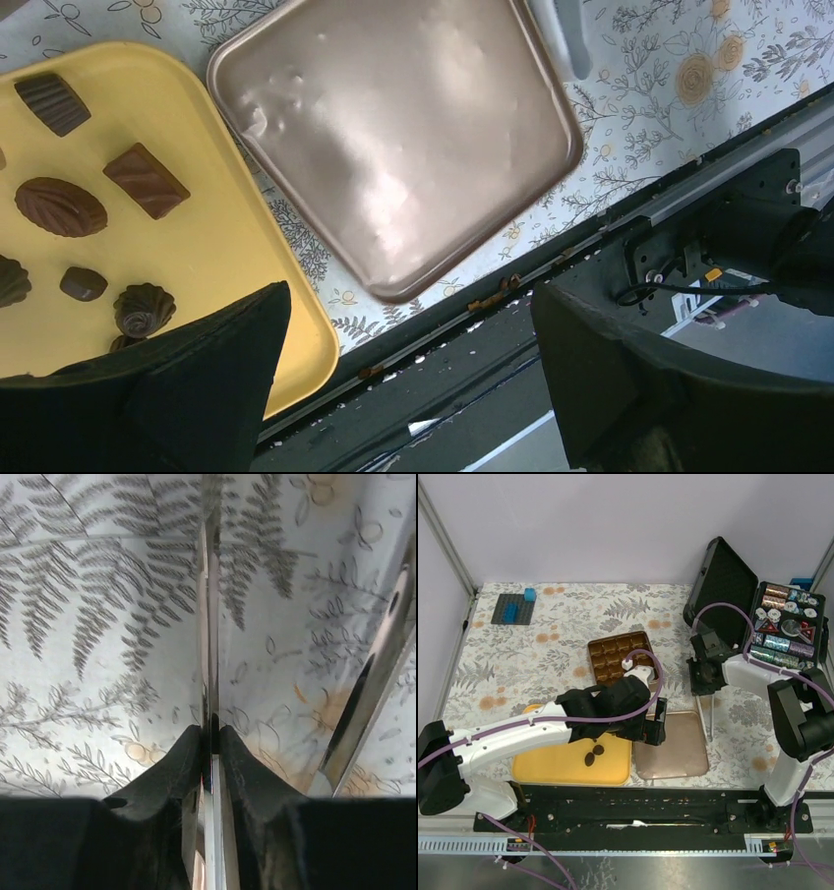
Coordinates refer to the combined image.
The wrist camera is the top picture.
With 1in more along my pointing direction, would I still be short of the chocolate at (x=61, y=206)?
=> Yes
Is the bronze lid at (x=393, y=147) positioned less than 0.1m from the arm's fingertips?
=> No
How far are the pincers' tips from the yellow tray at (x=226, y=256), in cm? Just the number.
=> 14.7
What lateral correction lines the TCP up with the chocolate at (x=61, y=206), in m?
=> left by 0.169
